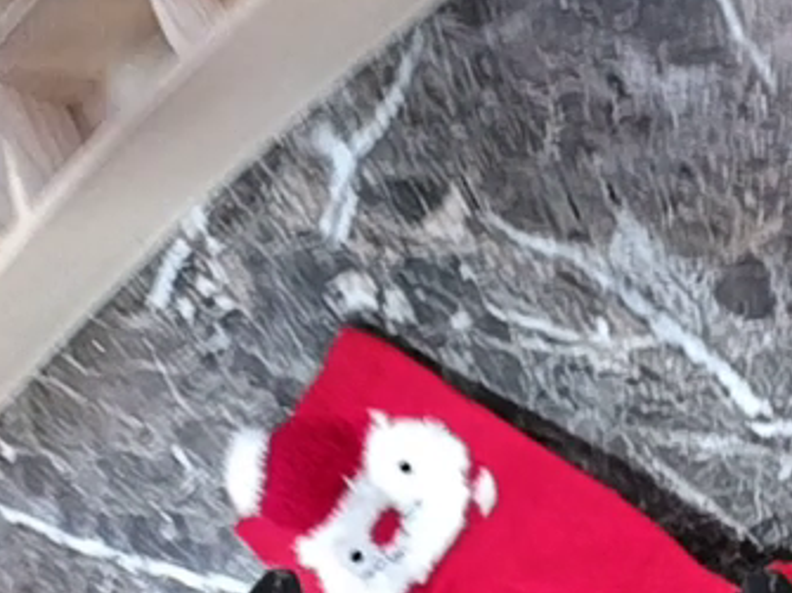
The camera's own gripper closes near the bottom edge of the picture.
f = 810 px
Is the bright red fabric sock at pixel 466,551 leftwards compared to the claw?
yes
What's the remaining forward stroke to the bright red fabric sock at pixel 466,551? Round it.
3 inches
